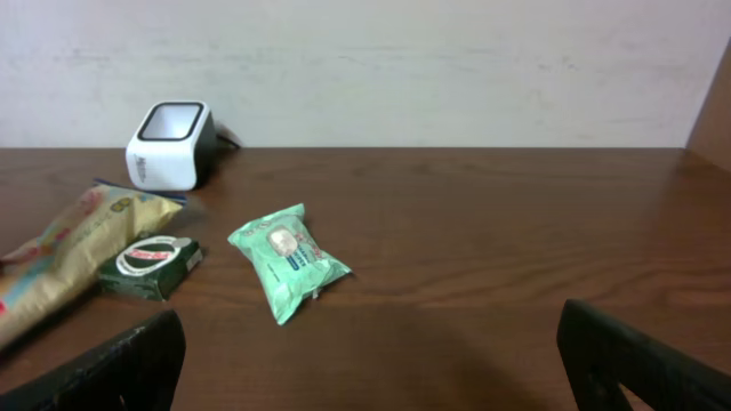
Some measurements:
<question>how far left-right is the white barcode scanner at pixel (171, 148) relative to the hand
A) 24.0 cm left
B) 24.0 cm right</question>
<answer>A)</answer>
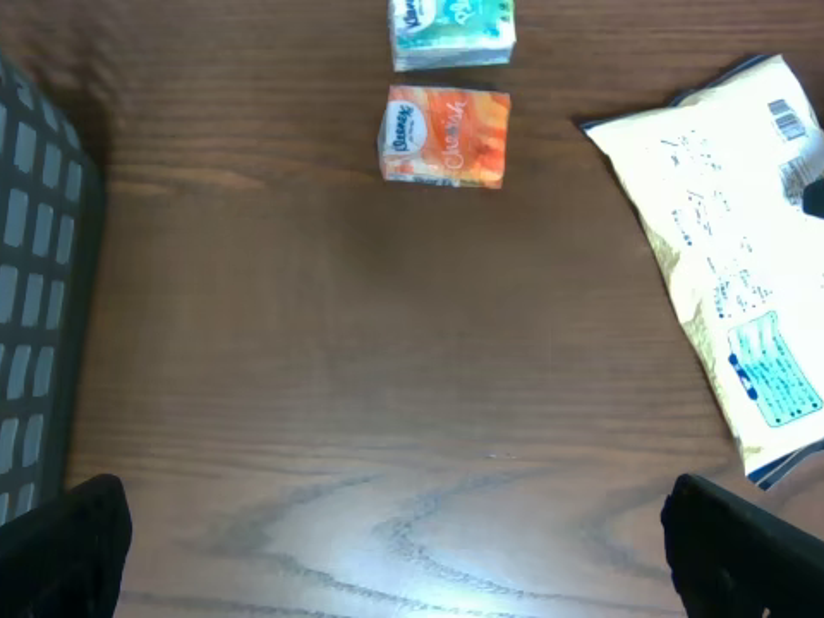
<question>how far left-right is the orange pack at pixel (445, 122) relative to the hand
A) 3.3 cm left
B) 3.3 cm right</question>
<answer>B)</answer>
